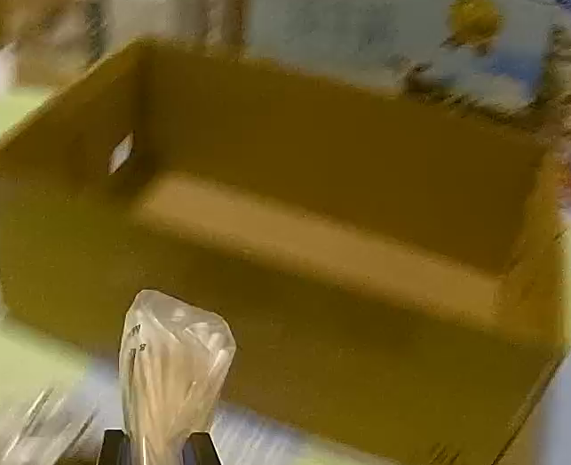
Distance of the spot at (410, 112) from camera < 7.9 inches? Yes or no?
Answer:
No.
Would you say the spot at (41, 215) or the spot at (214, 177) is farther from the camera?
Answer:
The spot at (214, 177).
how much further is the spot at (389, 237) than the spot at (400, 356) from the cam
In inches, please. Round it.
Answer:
9 inches.
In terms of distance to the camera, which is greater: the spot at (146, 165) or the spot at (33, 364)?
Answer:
The spot at (146, 165).
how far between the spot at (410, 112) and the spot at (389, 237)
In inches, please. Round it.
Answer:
4 inches.
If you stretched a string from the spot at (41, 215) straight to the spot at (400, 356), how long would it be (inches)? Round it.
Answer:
8 inches.
